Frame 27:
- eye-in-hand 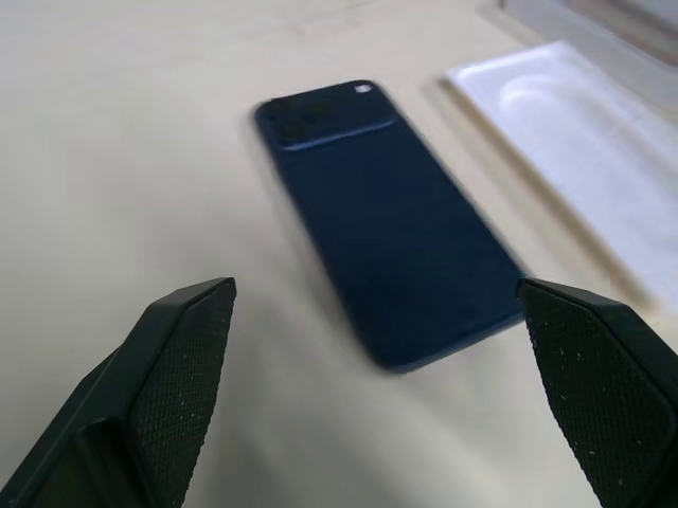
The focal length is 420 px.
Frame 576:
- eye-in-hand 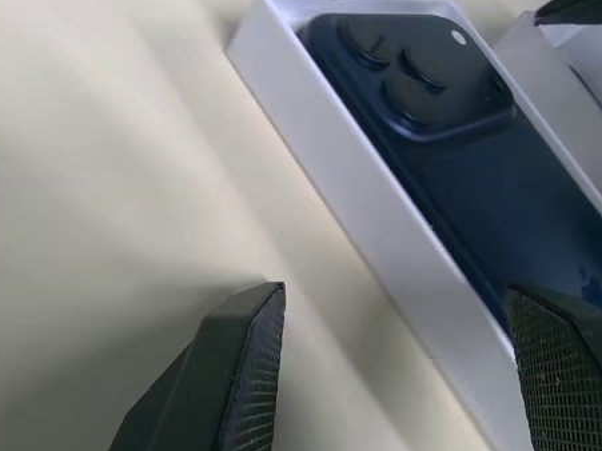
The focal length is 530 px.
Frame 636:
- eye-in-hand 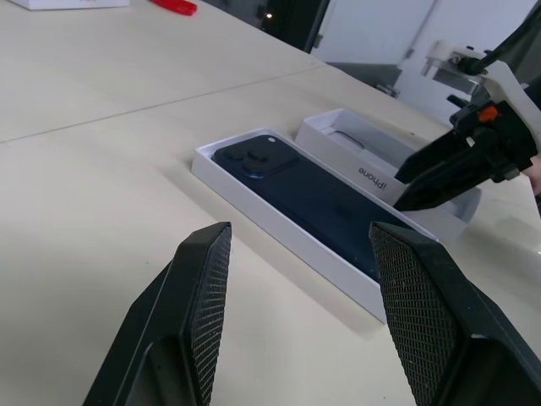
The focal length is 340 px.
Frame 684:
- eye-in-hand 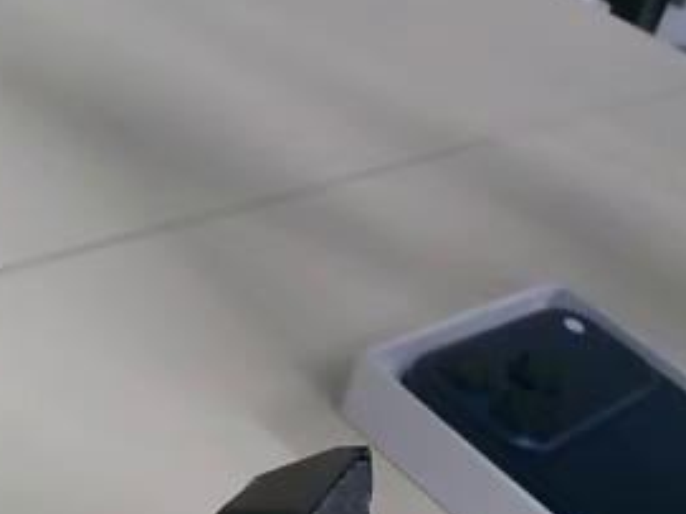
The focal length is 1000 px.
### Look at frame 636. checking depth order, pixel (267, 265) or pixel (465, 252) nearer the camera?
pixel (267, 265)

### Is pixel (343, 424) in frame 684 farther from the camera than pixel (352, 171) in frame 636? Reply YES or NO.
NO

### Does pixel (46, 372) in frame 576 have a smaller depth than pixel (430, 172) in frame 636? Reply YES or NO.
YES

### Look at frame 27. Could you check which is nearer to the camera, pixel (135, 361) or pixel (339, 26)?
pixel (135, 361)

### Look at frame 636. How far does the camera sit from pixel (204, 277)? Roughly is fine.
70 millimetres

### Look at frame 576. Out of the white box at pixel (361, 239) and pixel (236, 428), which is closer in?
pixel (236, 428)

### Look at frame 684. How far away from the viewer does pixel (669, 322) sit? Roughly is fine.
345 millimetres

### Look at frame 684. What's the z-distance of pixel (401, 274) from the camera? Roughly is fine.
324 millimetres

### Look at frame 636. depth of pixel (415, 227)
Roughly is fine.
239 millimetres

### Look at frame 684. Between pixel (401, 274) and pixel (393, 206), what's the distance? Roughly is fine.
46 millimetres

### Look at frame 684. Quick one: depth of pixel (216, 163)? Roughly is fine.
357 millimetres

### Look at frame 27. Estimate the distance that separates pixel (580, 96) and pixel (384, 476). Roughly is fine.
235 millimetres

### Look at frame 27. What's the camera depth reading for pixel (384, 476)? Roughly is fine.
122 millimetres

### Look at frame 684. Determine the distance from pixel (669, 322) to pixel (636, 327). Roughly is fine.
18 millimetres

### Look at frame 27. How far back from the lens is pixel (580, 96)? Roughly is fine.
240 millimetres

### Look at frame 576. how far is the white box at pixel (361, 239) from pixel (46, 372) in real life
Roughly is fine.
73 millimetres

